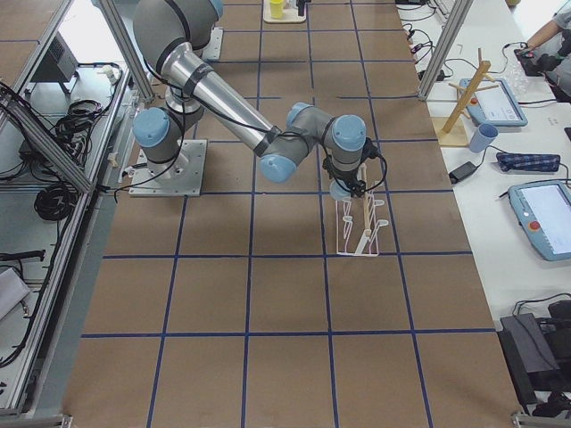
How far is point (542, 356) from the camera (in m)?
0.89
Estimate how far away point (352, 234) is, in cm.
109.0
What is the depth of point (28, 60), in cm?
151.1
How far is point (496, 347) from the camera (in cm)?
91.8
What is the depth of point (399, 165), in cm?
123.5
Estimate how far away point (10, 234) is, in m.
1.82
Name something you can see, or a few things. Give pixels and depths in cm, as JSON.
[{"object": "blue cup on desk", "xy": [485, 134], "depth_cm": 130.1}, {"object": "wooden mug tree stand", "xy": [454, 129], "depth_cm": 140.1}, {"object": "aluminium frame post", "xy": [456, 19], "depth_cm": 110.4}, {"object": "black power adapter", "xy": [461, 172], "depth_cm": 128.5}, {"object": "plaid blue pencil case", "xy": [517, 161], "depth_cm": 129.2}]
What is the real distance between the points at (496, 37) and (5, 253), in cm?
286.2
